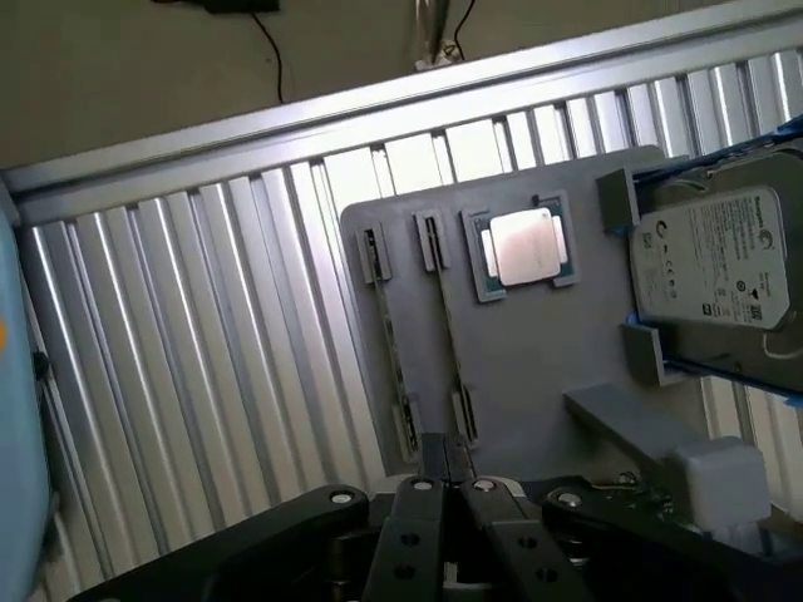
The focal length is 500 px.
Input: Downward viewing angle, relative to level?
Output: 87 deg.
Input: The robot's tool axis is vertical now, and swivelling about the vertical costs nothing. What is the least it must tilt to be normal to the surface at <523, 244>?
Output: 1 deg.
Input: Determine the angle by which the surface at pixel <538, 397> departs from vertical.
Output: 90 deg.
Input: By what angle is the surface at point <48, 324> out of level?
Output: 0 deg.
